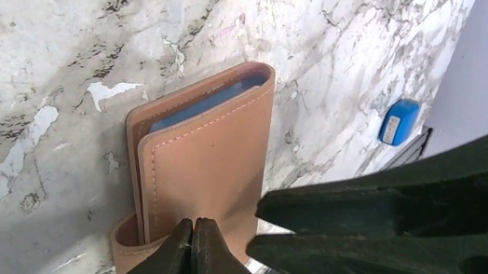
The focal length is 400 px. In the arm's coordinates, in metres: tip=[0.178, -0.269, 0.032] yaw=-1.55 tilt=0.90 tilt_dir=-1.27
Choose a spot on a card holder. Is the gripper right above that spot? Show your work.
Card holder: pixel (197, 159)
Going straight down, the gripper lands at: (147, 198)
Offset right in the image ≈ 0.011 m
Offset up in the image ≈ 0.021 m
Image right, in the arm's axes = (cos(yaw), sin(yaw)) = (cos(-1.55), sin(-1.55)) = (0.021, -1.000)
Image up, in the arm's axes = (-sin(yaw), cos(yaw)) = (1.000, 0.021)
Move = offset right × image right + offset up × image up = 0.011 × (0.021, -1.000) + 0.021 × (1.000, 0.021) = (0.021, -0.011) m
Goal = tip + move = (0.178, -0.269) + (0.021, -0.011) = (0.199, -0.280) m
Length of the move = √(0.021² + (-0.011)²) = 0.024 m
Lined up (within 0.02 m)? 0.024 ≥ 0.02, so no
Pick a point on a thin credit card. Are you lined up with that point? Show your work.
Thin credit card: pixel (252, 80)
Going straight down, the gripper lands at: (147, 198)
Offset right in the image ≈ 0.058 m
Offset up in the image ≈ 0.033 m
Image right, in the arm's axes = (cos(yaw), sin(yaw)) = (cos(-1.55), sin(-1.55)) = (0.021, -1.000)
Image up, in the arm's axes = (-sin(yaw), cos(yaw)) = (1.000, 0.021)
Move = offset right × image right + offset up × image up = 0.058 × (0.021, -1.000) + 0.033 × (1.000, 0.021) = (0.034, -0.057) m
Goal = tip + move = (0.178, -0.269) + (0.034, -0.057) = (0.212, -0.326) m
Length of the move = √(0.034² + (-0.057)²) = 0.066 m
Lined up (within 0.02 m)? 0.066 ≥ 0.02, so no
